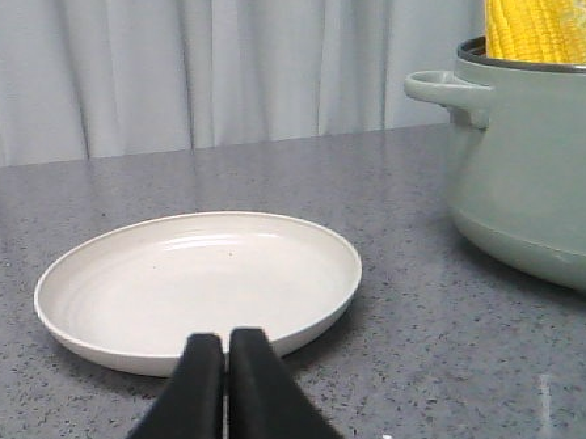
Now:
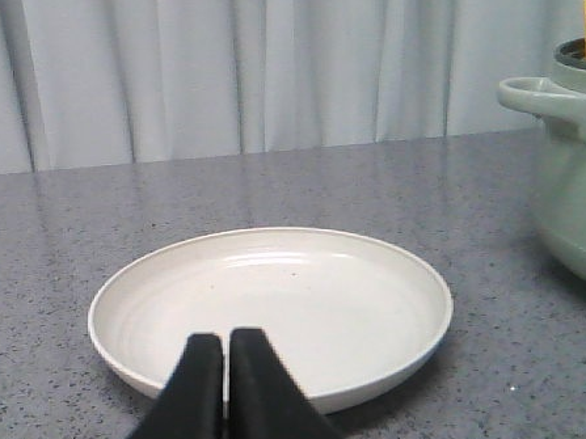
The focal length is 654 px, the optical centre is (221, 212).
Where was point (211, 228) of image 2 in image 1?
[158, 217]
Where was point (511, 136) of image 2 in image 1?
[443, 129]
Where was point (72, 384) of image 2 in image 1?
[20, 355]
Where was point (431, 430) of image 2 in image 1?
[338, 379]
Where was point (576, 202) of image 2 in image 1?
[472, 181]
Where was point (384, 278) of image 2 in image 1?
[309, 254]
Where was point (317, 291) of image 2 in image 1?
[250, 268]
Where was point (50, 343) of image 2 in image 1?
[1, 321]
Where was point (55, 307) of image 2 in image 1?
[6, 289]
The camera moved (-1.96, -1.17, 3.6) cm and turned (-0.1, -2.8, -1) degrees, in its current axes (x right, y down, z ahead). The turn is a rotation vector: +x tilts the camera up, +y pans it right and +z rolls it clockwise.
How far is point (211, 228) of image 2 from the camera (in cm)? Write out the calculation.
Same point in image 1: (158, 217)
Lens distortion: small
With the camera's turn undone = (158, 217) rotated by (0.1, 2.8, 1) degrees = (190, 215)
Parallax in x = 190 - 211 = -21 px
Pixels from centre = 190 - 221 = -31 px
Depth = (focal length × move right - pixels from centre × move ahead) / parallax = (654 × (-1.96) - (-31) × 3.6) / (-21) = (-1281.84 - (-111.6)) / (-21) = -1170.24 / (-21) = 55.7 cm
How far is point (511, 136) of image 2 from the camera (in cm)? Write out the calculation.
Same point in image 1: (443, 129)
Lens distortion: small
With the camera's turn undone = (443, 129) rotated by (0.1, 2.8, 1) degrees = (481, 131)
Parallax in x = 481 - 511 = -30 px
Pixels from centre = 481 - 221 = 260 px
Depth = (focal length × move right - pixels from centre × move ahead) / parallax = (654 × (-1.96) - 260 × 3.6) / (-30) = (-1281.84 - 936) / (-30) = -2217.84 / (-30) = 73.9 cm
